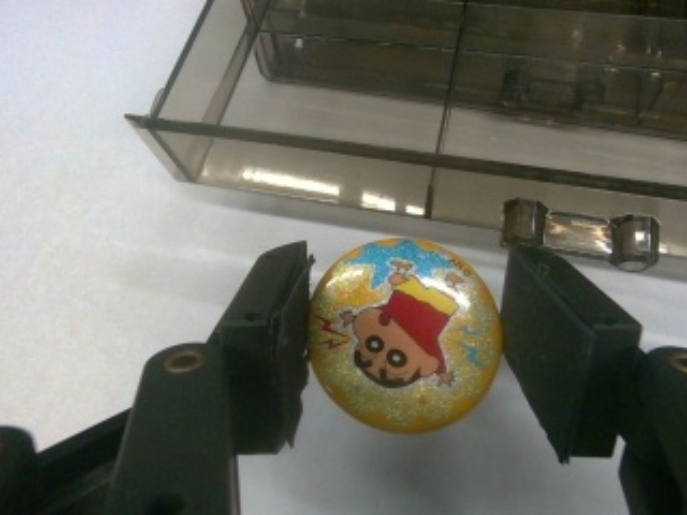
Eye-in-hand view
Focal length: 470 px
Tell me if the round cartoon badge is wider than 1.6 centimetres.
yes
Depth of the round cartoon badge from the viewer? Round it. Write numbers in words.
eight centimetres
